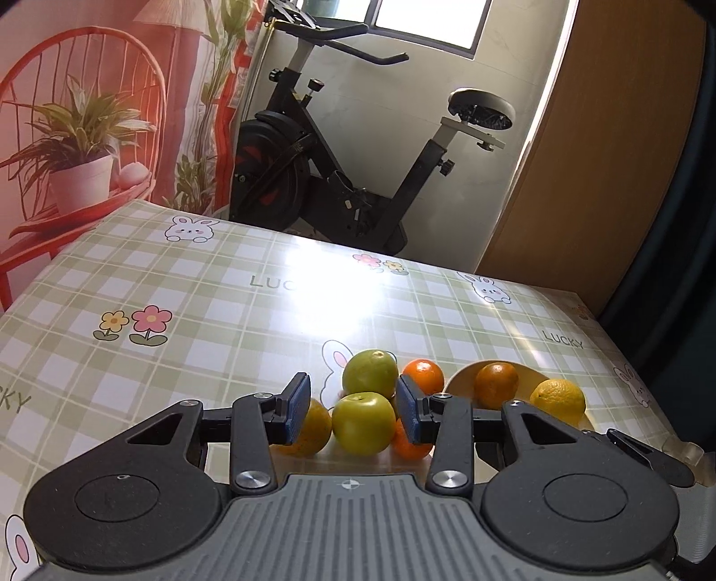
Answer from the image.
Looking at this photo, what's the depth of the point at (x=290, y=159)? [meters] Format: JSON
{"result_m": 1.049}

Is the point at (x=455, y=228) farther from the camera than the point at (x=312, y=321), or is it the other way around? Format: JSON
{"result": "point at (x=455, y=228)"}

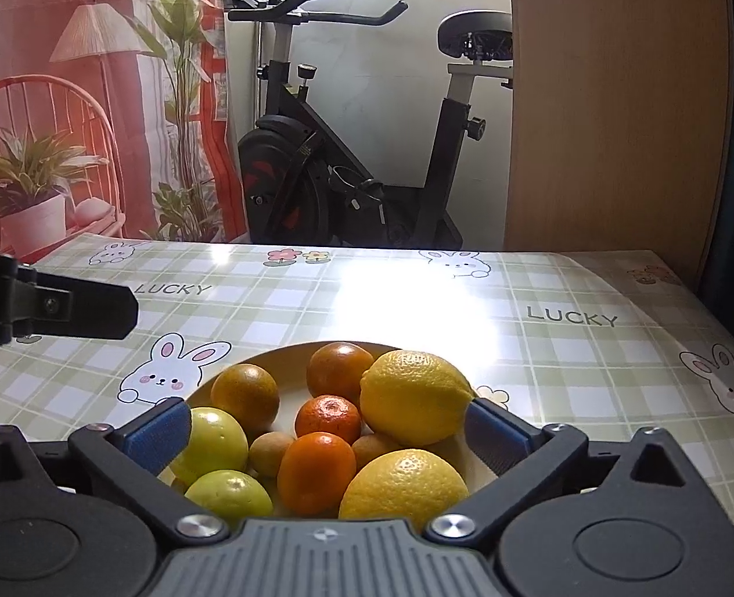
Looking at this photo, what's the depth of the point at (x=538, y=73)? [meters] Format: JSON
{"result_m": 0.493}

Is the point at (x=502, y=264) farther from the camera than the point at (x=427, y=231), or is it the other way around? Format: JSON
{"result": "point at (x=427, y=231)"}

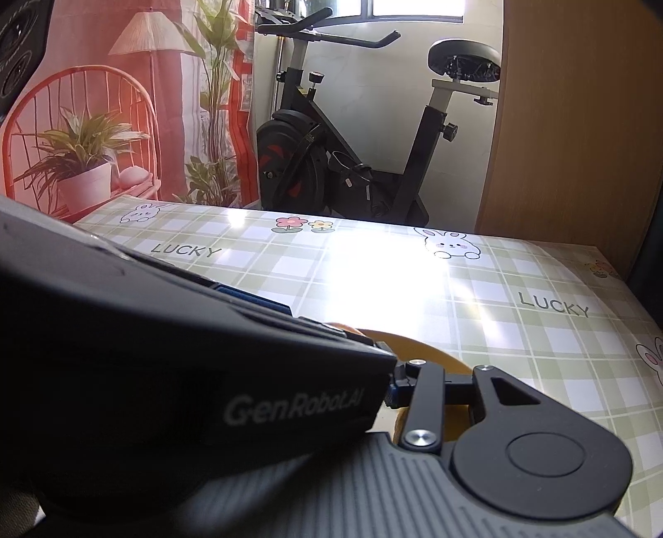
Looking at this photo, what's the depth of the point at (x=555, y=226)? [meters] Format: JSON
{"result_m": 0.408}

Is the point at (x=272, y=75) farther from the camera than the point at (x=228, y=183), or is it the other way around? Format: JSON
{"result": "point at (x=272, y=75)"}

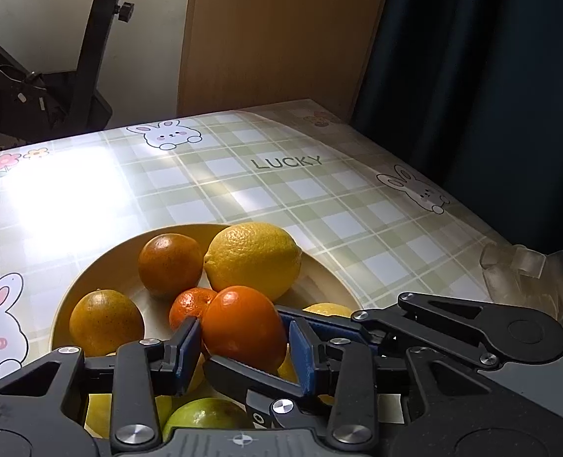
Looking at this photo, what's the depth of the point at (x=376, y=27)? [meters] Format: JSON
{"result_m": 0.542}

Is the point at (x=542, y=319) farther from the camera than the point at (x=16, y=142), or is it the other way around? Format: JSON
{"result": "point at (x=16, y=142)"}

